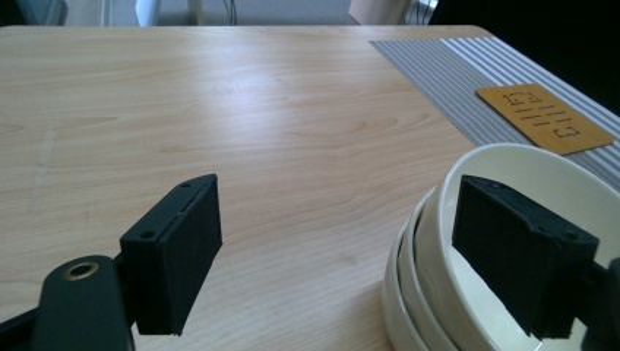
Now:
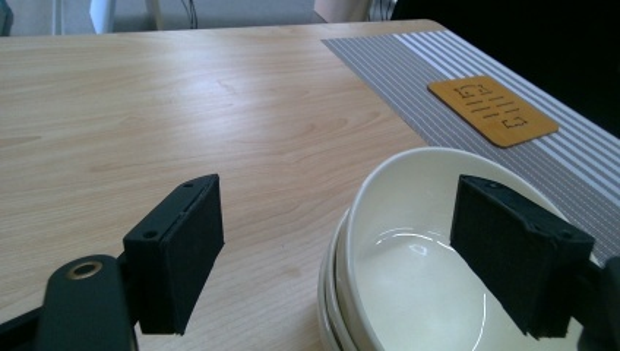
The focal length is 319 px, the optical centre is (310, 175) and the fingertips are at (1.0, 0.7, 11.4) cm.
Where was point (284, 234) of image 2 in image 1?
[340, 223]
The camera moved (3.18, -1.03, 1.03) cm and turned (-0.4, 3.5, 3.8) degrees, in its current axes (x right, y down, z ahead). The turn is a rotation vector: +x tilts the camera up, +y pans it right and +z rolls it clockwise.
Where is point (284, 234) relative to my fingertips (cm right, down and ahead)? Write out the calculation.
Match in image 1: (340, 223)
Lens distortion: small
Corrected for the turn = (340, 223) rotated by (0.4, -3.5, -3.8) degrees = (323, 219)
Disparity in x = 323 - 284 = 39 px
Pixels from centre = 323 - 310 = 13 px
Depth = (focal length × move right - pixels from centre × move ahead) / disparity = (319 × 3.18 - 13 × 1.03) / 39 = (1014.42 - 13.39) / 39 = 1001.03 / 39 = 25.7 cm
Right of the camera = (x - centre x) × depth / focal length = (284 - 310) × 25.7 / 319 = -2.1 cm
Down from the camera = (y - centre y) × depth / focal length = (234 - 175) × 25.7 / 319 = 4.8 cm
Offset = (right, down, depth) - fingertips = (-2.1, 4.8, 25.7) - (1.0, 0.7, 11.4) = (-3.1, 4.1, 14.3) cm
Would closing now pinch that exact spot? no
